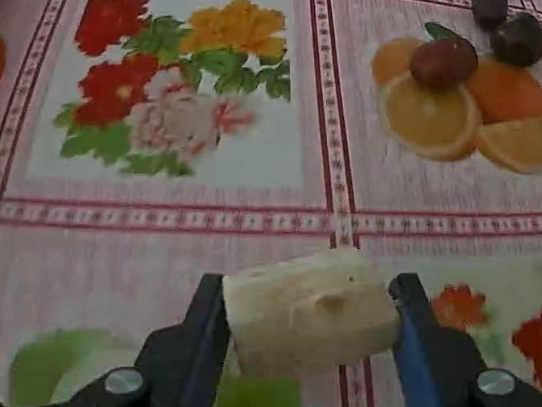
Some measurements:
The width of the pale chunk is 4 cm.
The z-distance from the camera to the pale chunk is 10 cm.
